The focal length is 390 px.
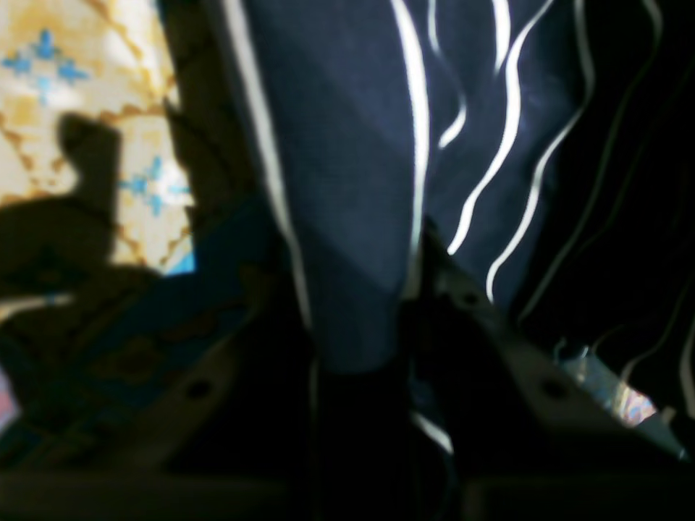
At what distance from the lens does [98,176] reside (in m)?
0.089

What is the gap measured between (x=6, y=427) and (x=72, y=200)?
5.2 centimetres

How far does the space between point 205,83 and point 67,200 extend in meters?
0.039

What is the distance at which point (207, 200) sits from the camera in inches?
3.99

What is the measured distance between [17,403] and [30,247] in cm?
3.5

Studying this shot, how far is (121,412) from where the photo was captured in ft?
0.340

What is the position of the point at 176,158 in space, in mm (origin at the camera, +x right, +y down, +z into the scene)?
(-39, -24, 96)

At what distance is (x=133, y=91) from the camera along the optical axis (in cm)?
8.9

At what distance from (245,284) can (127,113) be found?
0.048 metres

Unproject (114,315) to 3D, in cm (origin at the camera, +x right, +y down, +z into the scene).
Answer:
(-5.4, 1.3, 9.8)

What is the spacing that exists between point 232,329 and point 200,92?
0.199 feet

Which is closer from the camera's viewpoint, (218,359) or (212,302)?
(218,359)

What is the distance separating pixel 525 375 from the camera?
0.208 feet

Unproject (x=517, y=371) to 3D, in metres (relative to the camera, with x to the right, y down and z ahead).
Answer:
(0.029, 0.019, 0.065)

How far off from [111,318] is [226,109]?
0.056m

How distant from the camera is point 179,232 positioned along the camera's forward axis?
0.100 m

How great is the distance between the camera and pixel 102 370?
99 mm

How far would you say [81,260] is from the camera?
92mm

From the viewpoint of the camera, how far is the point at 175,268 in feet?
0.334
